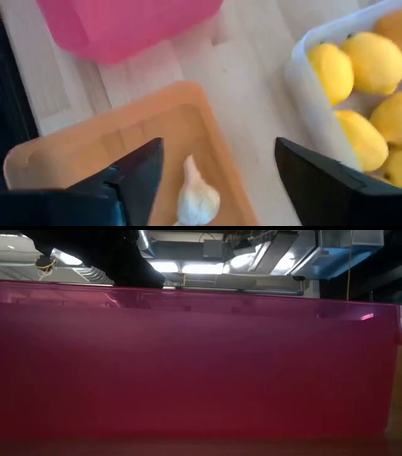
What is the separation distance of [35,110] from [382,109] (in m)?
0.390

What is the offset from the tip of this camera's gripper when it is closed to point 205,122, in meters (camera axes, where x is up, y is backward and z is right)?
(0.007, -0.133, -0.005)

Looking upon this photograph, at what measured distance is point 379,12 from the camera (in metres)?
0.206

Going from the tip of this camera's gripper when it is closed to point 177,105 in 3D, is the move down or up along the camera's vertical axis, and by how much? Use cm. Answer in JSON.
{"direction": "up", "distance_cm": 2.7}

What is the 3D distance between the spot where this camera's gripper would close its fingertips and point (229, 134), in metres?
0.133

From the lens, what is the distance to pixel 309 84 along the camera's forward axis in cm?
19.0

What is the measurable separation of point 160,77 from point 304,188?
20.2 centimetres

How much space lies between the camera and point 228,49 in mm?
248

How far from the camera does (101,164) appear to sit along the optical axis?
240mm

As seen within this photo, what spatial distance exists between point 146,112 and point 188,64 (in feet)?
0.252

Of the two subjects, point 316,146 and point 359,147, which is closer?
point 359,147

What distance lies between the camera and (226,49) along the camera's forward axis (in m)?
0.248

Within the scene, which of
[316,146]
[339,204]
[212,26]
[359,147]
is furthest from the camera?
[212,26]

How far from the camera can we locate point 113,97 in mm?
247

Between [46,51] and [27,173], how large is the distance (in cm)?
14.9

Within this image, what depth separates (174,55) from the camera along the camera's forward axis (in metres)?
0.249

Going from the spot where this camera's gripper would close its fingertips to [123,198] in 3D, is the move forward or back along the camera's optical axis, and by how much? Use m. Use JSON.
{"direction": "back", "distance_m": 0.046}

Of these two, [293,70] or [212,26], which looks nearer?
[293,70]

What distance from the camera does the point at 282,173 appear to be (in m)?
0.102

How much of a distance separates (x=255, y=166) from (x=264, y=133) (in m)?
0.040

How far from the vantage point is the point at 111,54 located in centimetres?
21.6

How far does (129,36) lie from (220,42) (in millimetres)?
107

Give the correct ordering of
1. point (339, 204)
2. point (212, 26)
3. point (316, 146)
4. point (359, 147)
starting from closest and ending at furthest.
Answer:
1. point (339, 204)
2. point (359, 147)
3. point (316, 146)
4. point (212, 26)

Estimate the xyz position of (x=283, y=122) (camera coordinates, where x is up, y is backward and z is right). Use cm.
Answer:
(-1.1, -24.0, 9.8)

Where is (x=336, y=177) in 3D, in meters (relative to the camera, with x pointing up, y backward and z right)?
(-0.021, -0.065, 0.043)

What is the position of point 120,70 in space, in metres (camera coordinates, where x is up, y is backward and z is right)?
(0.051, -0.249, -0.097)

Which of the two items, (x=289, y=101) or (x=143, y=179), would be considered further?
(x=289, y=101)
